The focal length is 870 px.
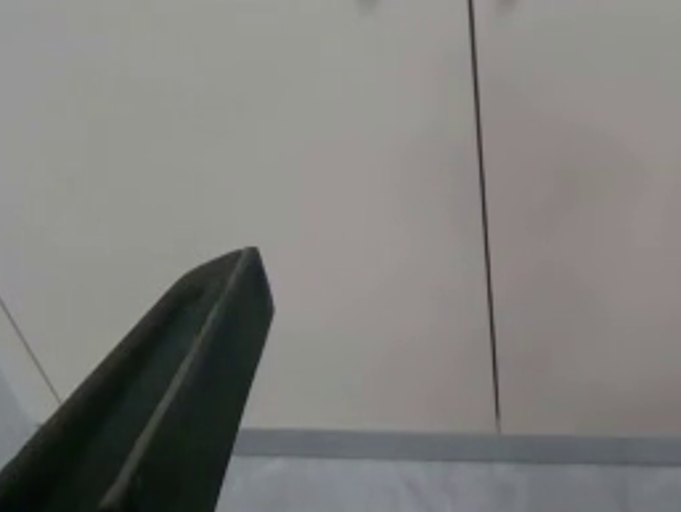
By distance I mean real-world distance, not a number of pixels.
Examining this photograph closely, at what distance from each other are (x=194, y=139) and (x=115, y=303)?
0.570 ft

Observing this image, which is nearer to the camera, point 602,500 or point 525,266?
point 525,266

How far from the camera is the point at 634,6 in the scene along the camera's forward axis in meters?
0.47

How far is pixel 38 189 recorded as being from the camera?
0.64 meters

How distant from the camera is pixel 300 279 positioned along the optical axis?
0.65 meters

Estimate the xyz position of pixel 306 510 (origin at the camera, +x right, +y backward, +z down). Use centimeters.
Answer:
(-3.1, -84.6, 24.3)

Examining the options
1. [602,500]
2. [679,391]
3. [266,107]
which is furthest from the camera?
[602,500]

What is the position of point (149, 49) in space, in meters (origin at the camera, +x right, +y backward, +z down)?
(-0.106, -0.547, -0.119)

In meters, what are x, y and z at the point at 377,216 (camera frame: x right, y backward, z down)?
(0.027, -0.599, -0.027)

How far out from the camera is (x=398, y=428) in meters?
0.75

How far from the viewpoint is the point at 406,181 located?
0.58 m

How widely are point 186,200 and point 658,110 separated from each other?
1.032 ft

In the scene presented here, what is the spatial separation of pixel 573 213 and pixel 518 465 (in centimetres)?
35.7

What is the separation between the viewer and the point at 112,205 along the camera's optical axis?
0.63 m

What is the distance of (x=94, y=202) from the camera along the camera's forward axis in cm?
63.4

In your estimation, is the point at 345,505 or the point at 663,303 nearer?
the point at 663,303

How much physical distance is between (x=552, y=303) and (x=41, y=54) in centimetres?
36.1

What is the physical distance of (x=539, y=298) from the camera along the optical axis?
623mm

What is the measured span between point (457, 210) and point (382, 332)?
5.32 inches

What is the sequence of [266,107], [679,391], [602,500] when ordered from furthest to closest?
[602,500] > [679,391] > [266,107]

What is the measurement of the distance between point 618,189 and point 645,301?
103 mm

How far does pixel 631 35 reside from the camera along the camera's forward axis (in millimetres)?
476

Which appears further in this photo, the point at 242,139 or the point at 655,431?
the point at 655,431
